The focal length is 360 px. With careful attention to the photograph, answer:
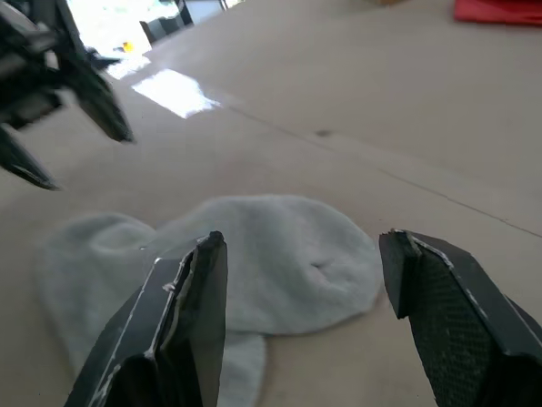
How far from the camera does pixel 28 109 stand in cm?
21.5

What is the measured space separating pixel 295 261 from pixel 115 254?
0.426ft

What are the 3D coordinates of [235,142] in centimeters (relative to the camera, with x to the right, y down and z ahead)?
(-3.1, -5.3, 31.1)

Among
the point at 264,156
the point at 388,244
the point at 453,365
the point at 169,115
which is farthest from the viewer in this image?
the point at 169,115

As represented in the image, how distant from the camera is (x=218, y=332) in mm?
80

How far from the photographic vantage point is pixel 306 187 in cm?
23.9

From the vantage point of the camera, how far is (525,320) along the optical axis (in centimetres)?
6.1

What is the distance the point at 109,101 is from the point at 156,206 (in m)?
0.081

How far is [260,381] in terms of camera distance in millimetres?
155

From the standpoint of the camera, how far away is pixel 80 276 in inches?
9.31

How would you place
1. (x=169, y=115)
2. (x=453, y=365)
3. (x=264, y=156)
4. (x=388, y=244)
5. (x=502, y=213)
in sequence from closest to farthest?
1. (x=453, y=365)
2. (x=388, y=244)
3. (x=502, y=213)
4. (x=264, y=156)
5. (x=169, y=115)

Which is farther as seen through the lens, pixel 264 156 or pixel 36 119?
pixel 264 156

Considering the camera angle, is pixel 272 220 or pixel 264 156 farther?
pixel 264 156

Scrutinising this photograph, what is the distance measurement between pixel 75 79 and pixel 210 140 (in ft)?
0.410

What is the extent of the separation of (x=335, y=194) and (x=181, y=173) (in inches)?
5.39

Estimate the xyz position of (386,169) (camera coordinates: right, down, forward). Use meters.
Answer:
(0.074, -0.022, 0.230)

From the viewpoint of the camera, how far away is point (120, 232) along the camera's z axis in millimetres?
258

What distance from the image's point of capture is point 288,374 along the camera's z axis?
0.153 m

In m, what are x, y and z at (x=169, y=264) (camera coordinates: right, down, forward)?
(-0.022, 0.013, 0.076)

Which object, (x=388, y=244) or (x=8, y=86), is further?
(x=8, y=86)

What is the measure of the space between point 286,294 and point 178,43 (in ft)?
1.806

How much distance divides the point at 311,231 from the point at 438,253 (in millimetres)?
126

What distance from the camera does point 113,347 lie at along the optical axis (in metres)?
0.061
